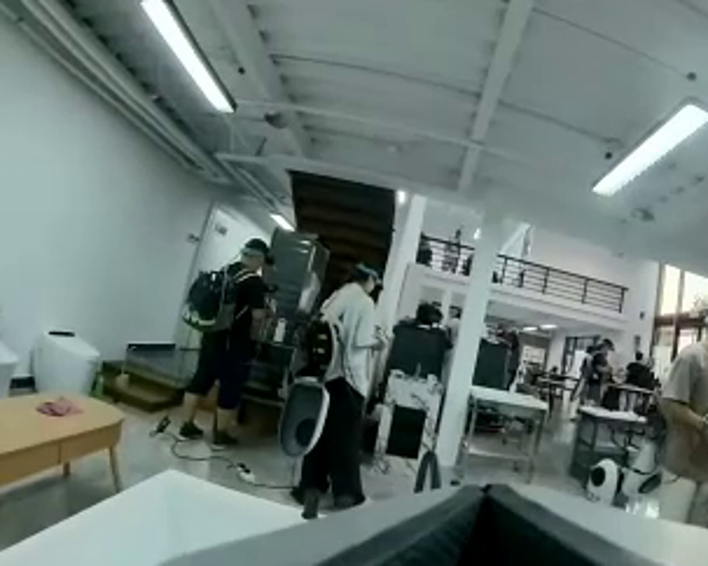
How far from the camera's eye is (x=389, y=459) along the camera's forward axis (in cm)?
300.5

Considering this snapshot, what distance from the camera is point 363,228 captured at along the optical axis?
4.230m

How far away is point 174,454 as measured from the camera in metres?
2.883

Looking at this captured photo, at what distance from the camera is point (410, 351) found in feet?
11.460

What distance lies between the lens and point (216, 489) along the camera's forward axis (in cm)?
111.0
